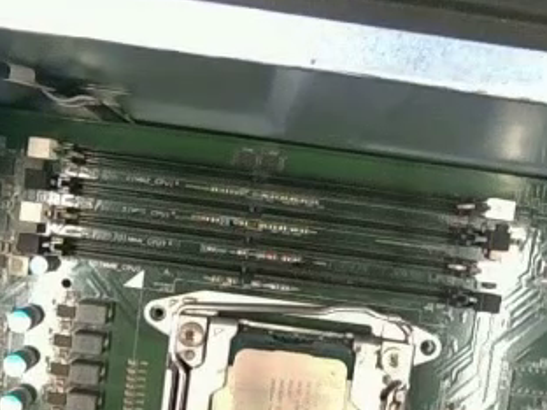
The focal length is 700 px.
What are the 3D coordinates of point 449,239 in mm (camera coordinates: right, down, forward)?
(61, 12, 240)

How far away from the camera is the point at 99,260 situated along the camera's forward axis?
23.8 centimetres

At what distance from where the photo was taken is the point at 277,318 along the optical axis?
0.238 metres

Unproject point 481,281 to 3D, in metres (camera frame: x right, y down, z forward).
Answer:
(0.072, 0.027, 0.240)

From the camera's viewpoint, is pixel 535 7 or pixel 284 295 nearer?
pixel 535 7

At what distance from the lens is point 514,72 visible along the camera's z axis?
3.62 inches

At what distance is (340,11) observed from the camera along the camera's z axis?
9.1 cm

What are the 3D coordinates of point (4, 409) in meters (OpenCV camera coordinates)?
(-0.091, 0.069, 0.227)

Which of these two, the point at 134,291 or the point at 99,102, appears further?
the point at 134,291

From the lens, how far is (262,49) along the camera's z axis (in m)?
0.091

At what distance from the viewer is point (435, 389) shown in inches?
9.53

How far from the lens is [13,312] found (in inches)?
8.99

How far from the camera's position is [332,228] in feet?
0.788

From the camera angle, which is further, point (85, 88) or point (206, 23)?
point (85, 88)

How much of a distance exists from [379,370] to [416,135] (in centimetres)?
8.5

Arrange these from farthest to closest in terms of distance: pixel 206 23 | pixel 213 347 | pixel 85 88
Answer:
pixel 213 347
pixel 85 88
pixel 206 23

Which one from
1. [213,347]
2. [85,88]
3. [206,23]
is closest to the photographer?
[206,23]

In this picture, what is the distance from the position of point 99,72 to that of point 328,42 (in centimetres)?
10.6

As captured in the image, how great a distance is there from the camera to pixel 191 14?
0.296ft

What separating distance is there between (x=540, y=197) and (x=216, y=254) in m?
0.115

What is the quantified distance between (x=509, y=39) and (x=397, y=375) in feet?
0.546

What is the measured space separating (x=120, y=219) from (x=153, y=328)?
39 mm
